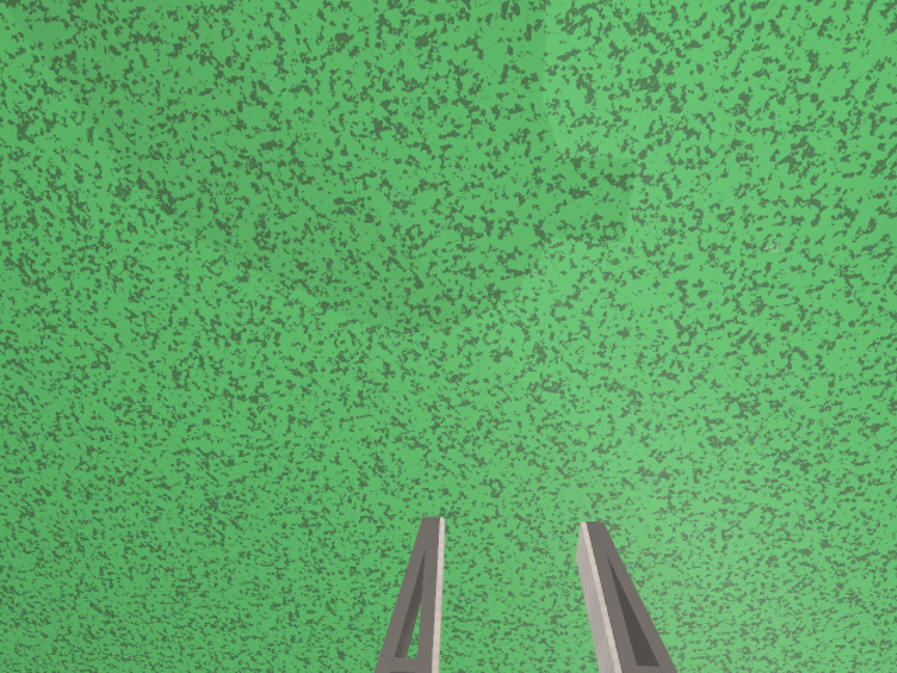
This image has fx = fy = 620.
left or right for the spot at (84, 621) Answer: Left
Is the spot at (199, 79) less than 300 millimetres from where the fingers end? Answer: Yep
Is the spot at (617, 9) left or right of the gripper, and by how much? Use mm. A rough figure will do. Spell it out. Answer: Right: thirty-one millimetres
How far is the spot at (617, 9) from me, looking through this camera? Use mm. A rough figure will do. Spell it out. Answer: One hundred sixty-two millimetres
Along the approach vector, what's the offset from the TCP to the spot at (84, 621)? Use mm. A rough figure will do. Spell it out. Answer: One hundred twelve millimetres
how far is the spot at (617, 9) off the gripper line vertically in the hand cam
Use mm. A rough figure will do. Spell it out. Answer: Up: eighty-three millimetres
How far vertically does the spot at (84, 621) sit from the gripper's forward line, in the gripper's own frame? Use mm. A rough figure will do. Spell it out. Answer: Down: one hundred sixty-seven millimetres
